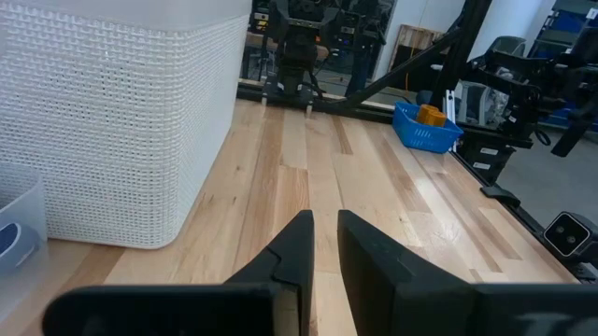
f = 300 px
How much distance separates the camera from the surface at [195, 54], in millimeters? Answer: That's 219 millimeters.
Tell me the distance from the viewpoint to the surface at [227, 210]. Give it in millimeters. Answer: Close to 355 millimeters.
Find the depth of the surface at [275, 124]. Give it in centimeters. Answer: About 62.1 centimeters from the camera.
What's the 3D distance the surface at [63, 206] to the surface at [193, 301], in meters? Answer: About 0.281 meters, straight-line.
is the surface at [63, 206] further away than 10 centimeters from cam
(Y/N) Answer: Y
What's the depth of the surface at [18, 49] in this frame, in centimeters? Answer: Close to 17.8 centimeters.
